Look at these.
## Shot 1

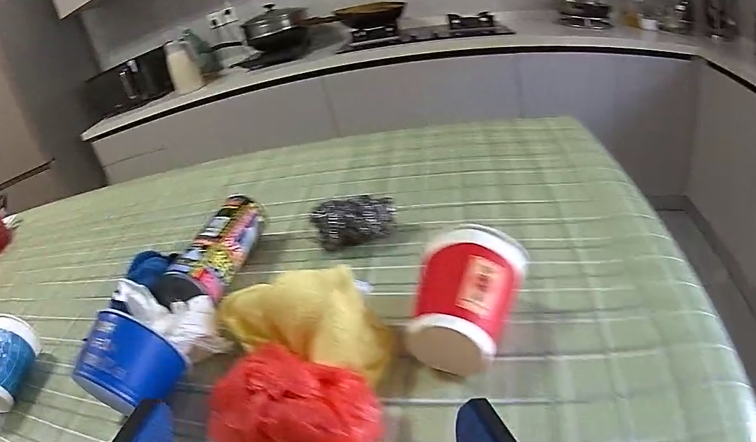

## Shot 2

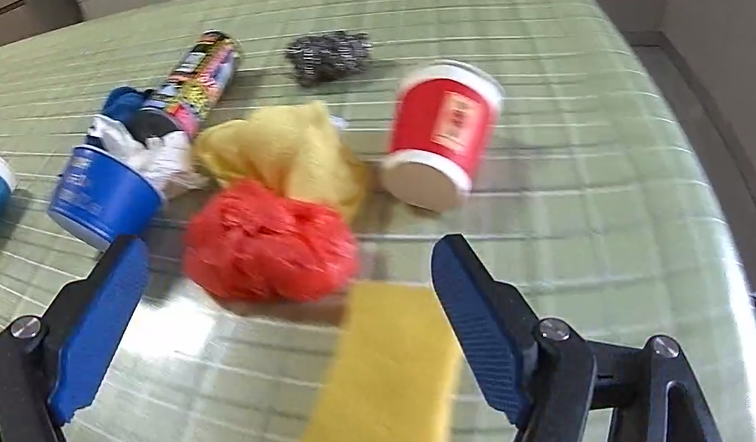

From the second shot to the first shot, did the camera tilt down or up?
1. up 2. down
1
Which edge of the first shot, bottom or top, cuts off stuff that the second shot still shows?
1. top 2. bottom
2
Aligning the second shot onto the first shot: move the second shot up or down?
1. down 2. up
1
